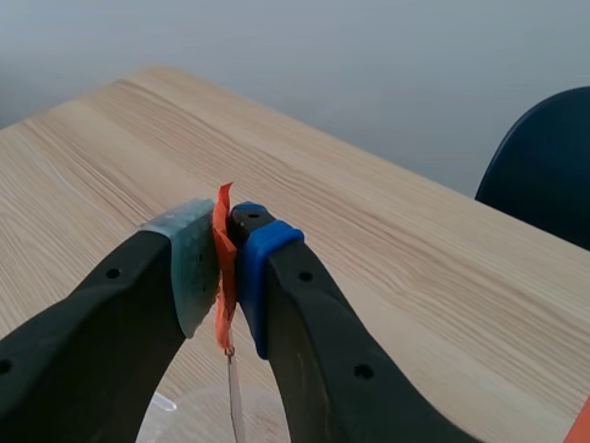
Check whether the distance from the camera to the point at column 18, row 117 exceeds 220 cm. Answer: no
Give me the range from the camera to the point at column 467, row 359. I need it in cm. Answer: 33.5 cm from the camera.
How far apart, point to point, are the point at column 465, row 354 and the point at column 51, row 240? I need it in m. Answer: My estimate is 0.373 m.
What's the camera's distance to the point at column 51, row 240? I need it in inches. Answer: Depth: 17.4 in.
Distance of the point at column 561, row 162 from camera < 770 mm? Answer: yes
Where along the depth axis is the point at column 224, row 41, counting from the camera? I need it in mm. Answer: It's about 902 mm away.
